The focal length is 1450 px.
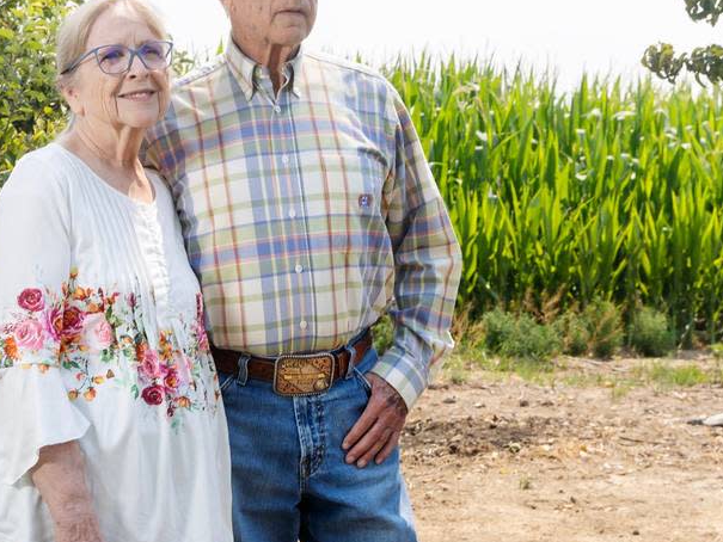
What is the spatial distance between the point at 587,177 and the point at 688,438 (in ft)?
16.8

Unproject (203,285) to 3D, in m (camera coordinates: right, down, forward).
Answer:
(-0.32, 0.03, 2.93)

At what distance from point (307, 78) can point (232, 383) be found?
680 mm

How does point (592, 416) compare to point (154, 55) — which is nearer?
point (154, 55)

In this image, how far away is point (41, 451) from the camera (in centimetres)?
236

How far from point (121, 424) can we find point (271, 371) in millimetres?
561

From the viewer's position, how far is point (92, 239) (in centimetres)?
249

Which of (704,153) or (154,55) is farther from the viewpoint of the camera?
(704,153)

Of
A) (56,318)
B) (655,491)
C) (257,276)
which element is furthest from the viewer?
(655,491)

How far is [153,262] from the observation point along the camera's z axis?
2.59 m

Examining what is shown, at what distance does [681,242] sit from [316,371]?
1007 cm

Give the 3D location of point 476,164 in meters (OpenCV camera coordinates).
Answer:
(1.03, -0.96, 13.17)

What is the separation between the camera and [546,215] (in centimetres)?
1230

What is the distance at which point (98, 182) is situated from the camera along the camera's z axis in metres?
2.57

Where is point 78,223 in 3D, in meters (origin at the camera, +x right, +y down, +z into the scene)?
(-0.49, -0.08, 2.47)

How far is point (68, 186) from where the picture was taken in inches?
97.7

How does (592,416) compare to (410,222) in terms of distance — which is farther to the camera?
(592,416)

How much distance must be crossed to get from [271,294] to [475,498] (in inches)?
170

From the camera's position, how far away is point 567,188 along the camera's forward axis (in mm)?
12787

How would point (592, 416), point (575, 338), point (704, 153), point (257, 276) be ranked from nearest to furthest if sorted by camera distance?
point (257, 276)
point (592, 416)
point (575, 338)
point (704, 153)

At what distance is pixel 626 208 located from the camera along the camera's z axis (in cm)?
1302

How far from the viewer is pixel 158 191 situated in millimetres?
2825

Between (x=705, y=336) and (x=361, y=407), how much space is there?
1011cm
